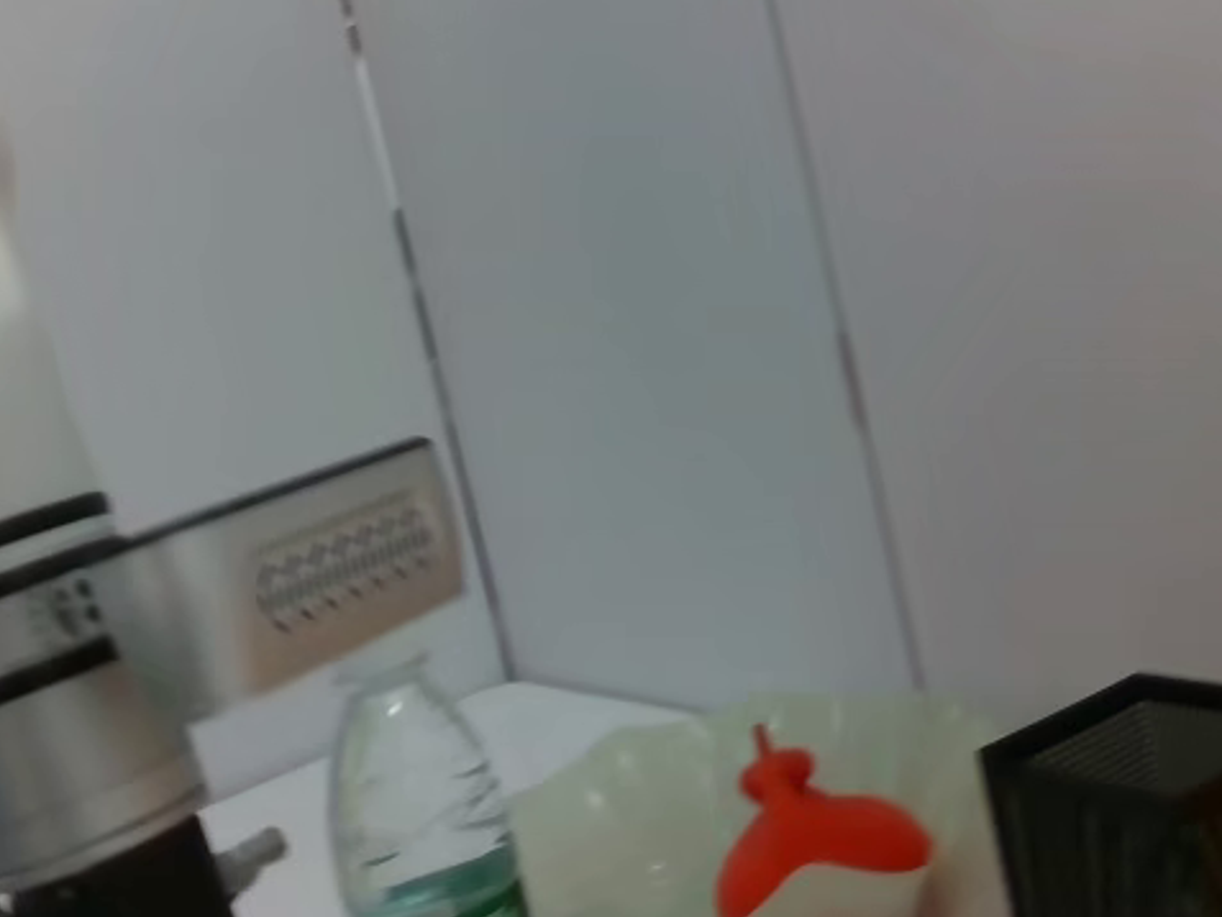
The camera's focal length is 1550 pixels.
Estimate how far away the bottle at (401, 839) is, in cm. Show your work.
True size ≈ 5.8 cm
Endpoints: (336, 854), (506, 816)
Size in pixels = √((506 - 336)² + (854 - 816)²) = 174 px
Depth = focal length × true size / size in pixels = 1550 × 5.8 / 174 = 51.7 cm
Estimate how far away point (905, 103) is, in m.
0.662
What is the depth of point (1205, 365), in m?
0.574
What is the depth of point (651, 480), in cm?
89.5
